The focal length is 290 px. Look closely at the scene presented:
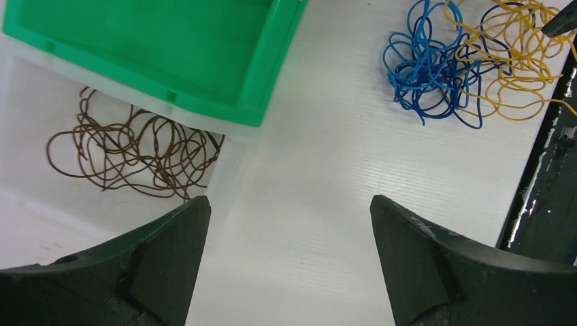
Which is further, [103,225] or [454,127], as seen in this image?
[103,225]

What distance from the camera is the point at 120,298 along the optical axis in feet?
0.235

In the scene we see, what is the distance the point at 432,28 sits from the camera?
249 millimetres

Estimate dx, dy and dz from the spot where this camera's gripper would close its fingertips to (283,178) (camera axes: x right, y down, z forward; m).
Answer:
(-0.008, -0.004, 0.136)

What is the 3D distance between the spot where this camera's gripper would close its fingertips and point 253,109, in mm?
109

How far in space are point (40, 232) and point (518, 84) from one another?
0.496 m

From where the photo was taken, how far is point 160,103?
0.656ft

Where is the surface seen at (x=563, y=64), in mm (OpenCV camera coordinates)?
(230, -85, 248)

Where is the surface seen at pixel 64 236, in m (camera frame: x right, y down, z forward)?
(-0.248, 0.078, 0.315)

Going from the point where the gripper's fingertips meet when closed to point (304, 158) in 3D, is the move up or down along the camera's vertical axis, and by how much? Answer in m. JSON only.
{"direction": "up", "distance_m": 0.024}

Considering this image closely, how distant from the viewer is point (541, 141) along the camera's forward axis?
0.261 metres

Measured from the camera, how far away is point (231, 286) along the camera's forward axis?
1.027 feet

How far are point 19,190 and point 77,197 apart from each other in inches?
2.54

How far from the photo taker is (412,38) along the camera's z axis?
0.817ft

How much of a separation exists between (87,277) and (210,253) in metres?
0.260

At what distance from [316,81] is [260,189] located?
0.115 meters

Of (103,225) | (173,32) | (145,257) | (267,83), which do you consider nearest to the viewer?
(145,257)

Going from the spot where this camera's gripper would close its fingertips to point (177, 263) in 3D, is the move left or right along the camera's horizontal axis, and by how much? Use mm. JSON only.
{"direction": "left", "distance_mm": 40}

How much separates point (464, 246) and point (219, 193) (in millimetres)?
205

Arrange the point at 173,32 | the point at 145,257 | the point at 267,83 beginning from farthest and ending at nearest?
the point at 173,32, the point at 267,83, the point at 145,257

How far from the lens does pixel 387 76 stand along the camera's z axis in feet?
0.850

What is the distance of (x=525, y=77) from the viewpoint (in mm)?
246

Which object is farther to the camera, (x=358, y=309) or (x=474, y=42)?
(x=358, y=309)

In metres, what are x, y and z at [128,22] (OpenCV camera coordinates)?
(-0.149, -0.129, 0.265)

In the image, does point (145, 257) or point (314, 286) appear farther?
point (314, 286)

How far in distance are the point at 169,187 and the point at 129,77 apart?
125 mm

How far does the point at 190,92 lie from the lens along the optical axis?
0.206 meters
